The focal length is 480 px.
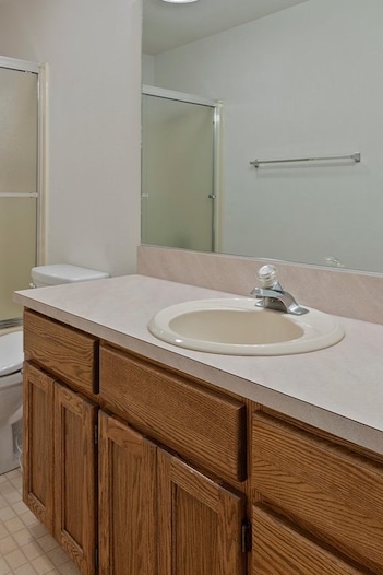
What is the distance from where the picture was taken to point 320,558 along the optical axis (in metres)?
0.83

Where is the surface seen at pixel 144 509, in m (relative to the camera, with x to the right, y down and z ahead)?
(-0.11, 0.48, 1.19)

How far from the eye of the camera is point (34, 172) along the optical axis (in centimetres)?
265

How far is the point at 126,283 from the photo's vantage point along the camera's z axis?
1806mm

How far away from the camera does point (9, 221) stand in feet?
8.68

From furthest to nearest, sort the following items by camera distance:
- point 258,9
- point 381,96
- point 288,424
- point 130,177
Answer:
point 130,177
point 258,9
point 381,96
point 288,424

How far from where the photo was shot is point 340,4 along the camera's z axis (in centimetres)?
122

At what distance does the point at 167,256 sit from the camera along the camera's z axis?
1.85m

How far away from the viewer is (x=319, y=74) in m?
1.30

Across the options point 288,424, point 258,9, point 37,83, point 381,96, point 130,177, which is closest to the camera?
point 288,424

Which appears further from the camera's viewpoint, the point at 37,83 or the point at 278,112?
the point at 37,83

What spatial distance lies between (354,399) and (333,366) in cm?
15

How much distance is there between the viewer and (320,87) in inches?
51.6

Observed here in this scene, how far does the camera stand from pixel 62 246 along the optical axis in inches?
98.6

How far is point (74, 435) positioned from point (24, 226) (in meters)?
1.61

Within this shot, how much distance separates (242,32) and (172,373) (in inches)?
44.0

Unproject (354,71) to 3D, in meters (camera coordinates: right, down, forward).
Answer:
(0.44, -0.58, 1.22)

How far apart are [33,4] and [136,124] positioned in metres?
1.31

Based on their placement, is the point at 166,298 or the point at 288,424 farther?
the point at 166,298

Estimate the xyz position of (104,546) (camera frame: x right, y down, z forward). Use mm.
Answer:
(-223, 624, 1336)

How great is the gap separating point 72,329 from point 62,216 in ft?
4.09

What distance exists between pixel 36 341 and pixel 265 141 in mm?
967
